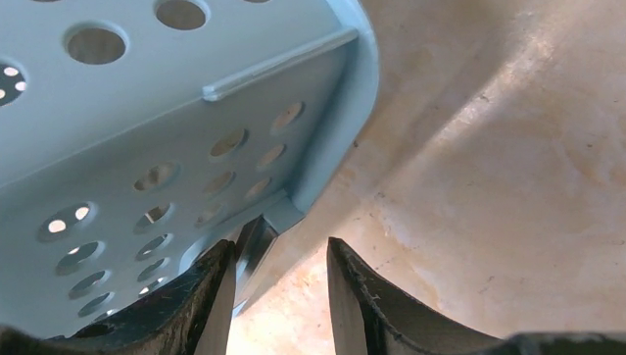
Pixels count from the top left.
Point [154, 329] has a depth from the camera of 6.9 centimetres.
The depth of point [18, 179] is 7.1 centimetres.
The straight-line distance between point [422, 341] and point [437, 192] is 9.6 centimetres.
